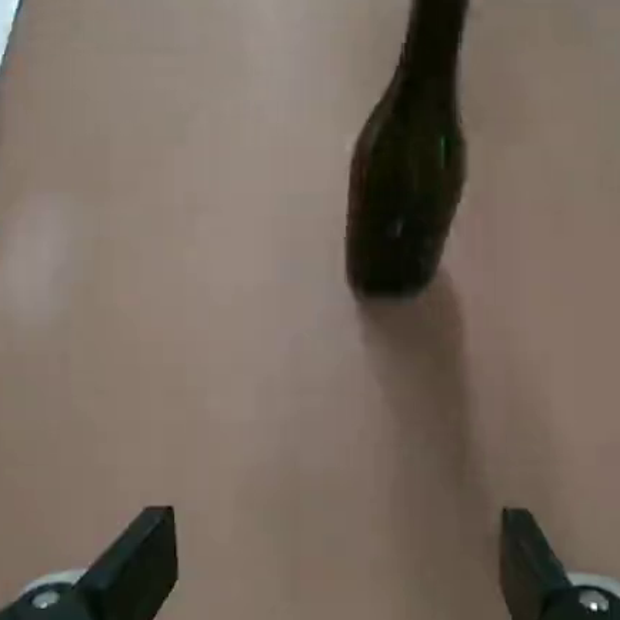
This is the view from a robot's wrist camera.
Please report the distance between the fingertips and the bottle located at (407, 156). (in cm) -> 27.6 centimeters
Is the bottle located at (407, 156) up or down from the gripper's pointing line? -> up
